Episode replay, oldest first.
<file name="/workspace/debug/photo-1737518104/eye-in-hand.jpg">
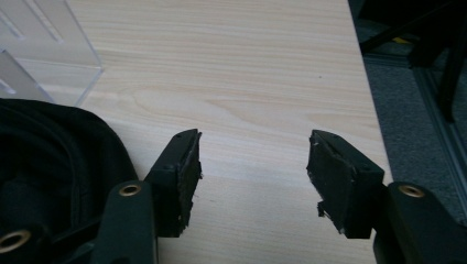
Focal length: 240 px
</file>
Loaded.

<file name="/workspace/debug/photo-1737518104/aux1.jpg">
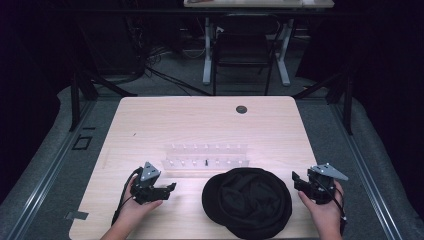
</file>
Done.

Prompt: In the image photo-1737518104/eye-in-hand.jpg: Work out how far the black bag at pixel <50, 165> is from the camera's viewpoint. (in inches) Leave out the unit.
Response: 5.5

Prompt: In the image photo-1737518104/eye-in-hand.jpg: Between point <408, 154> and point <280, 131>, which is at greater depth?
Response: point <408, 154>

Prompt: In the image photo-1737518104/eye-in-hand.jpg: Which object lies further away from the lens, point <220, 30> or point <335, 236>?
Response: point <220, 30>

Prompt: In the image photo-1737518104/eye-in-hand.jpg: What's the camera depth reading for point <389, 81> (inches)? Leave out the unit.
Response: 44.3

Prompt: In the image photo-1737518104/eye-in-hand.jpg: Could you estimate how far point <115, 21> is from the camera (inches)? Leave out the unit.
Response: 11.3

